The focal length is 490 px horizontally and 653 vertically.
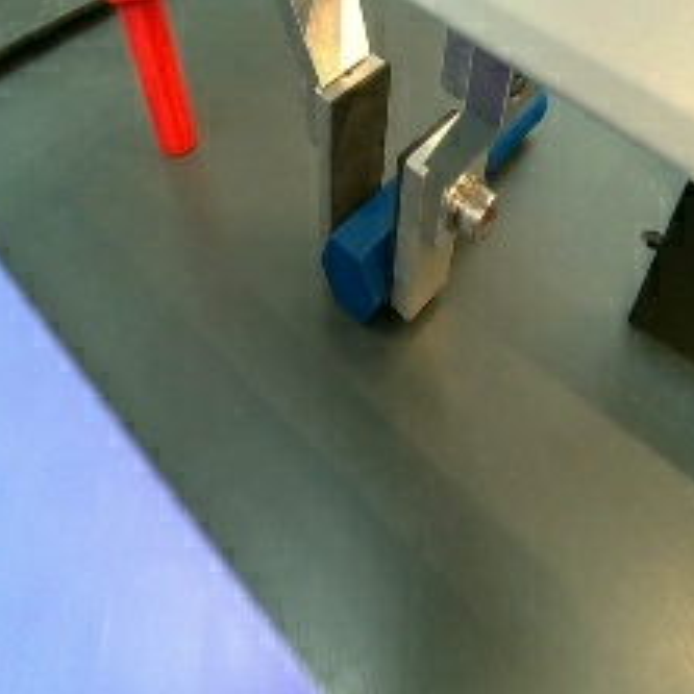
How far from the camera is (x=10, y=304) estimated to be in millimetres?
82

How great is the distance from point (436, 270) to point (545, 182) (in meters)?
0.064

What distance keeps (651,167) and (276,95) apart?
0.152m

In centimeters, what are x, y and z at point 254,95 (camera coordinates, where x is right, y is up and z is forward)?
(-4.1, 8.3, 21.6)

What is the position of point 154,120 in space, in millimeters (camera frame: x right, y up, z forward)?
(-73, 65, 186)

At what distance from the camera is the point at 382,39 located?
0.771ft

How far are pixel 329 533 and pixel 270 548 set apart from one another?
14mm

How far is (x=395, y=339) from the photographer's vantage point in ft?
0.474

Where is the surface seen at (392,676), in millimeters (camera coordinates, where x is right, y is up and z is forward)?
(9, -51, 101)

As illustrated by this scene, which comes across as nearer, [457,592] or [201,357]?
[457,592]

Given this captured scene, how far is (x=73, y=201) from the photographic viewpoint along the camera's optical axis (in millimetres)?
185

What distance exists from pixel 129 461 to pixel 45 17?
0.825 ft

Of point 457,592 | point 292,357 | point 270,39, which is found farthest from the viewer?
point 270,39

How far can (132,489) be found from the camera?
0.064 m

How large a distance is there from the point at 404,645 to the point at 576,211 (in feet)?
0.411

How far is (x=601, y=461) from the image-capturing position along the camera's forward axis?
0.122 m

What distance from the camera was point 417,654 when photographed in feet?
0.336

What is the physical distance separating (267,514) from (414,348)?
0.179 ft

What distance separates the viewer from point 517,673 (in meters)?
0.100

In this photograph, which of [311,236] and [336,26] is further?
[311,236]

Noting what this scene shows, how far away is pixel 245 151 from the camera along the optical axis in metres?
0.195

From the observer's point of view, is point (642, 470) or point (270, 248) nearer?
point (642, 470)

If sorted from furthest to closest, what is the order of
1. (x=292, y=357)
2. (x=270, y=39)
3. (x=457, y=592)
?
(x=270, y=39)
(x=292, y=357)
(x=457, y=592)
